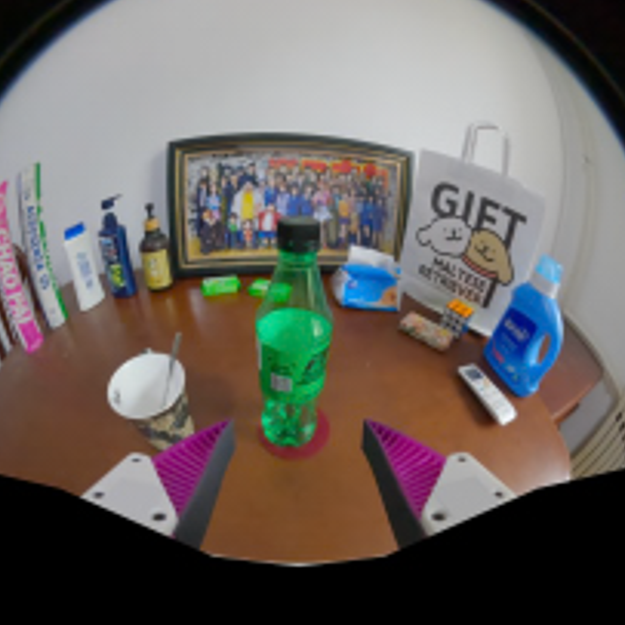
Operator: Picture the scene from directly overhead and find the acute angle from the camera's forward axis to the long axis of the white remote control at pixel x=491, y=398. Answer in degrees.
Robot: around 18°
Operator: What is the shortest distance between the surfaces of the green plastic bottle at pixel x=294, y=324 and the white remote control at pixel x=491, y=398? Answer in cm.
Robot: around 27.0 cm
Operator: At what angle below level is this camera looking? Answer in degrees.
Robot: around 33°
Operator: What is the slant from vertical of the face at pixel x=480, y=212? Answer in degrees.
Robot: around 1°
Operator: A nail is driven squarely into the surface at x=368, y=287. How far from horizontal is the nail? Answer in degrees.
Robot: around 14°
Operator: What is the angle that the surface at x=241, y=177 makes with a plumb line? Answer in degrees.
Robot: around 12°
